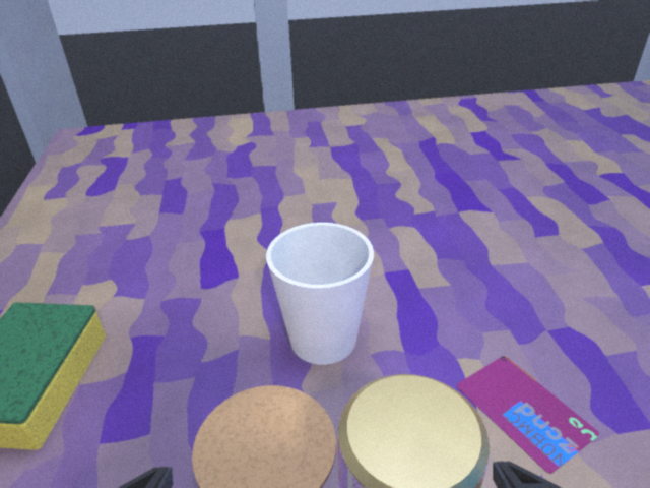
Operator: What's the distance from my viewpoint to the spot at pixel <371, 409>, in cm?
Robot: 23.4
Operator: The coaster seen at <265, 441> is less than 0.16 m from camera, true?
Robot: No.
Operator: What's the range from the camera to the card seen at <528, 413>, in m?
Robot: 0.370
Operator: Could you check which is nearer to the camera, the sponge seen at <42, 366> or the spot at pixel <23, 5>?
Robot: sponge seen at <42, 366>
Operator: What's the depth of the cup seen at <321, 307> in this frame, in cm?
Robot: 36.3
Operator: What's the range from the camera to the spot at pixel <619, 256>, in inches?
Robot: 20.2
